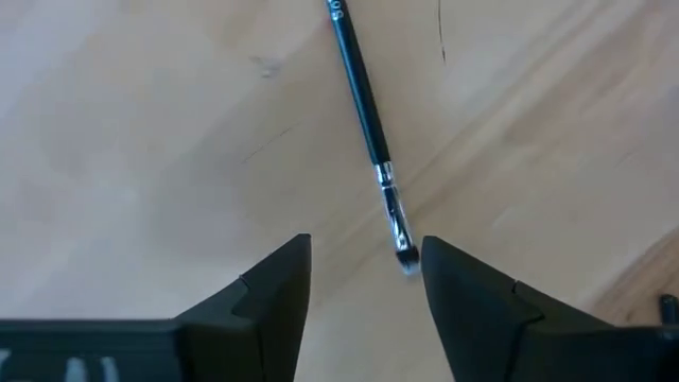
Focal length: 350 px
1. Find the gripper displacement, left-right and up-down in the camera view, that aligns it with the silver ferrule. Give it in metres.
0.009 m to the right / 0.005 m up.
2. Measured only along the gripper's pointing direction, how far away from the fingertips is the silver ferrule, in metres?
0.010 m.
